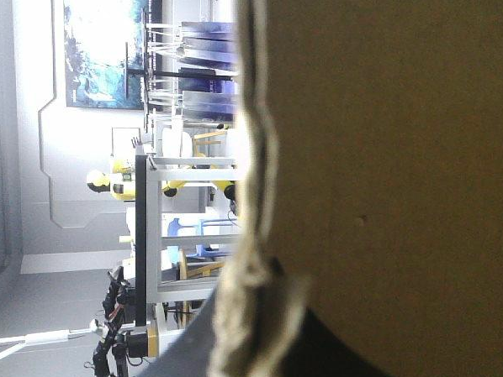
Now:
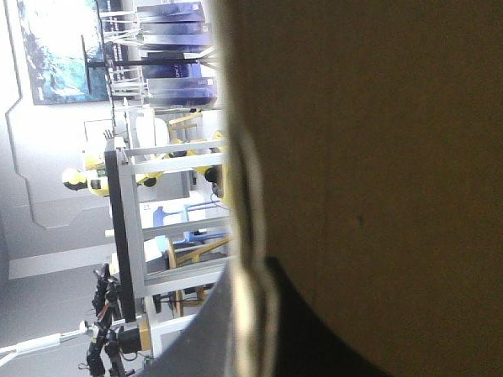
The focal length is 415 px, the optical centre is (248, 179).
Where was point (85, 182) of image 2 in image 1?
[108, 185]
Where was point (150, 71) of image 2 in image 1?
[185, 84]
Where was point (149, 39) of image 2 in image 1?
[190, 52]
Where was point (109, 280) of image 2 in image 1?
[122, 284]
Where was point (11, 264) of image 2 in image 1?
[24, 259]
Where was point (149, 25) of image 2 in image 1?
[191, 40]
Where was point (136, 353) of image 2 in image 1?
[142, 359]
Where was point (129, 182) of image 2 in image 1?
[155, 187]
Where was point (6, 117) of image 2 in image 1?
[38, 115]
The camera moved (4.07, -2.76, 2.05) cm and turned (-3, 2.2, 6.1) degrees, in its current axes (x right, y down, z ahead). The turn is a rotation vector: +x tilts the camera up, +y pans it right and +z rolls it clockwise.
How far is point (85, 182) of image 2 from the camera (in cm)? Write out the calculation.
In image 1: (108, 185)
Lens distortion: small
Corrected for the turn = (108, 185) rotated by (3, -2.2, -6.1) degrees = (90, 179)
Disparity in x = 90 - 85 = 5 px, too small to triangulate
Depth by eye: about 363.2 cm
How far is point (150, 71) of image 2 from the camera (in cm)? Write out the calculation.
In image 1: (185, 84)
Lens distortion: small
Corrected for the turn = (185, 84) rotated by (3, -2.2, -6.1) degrees = (157, 68)
Disparity in x = 157 - 150 = 7 px, too small to triangulate
Depth by eye: about 268.8 cm
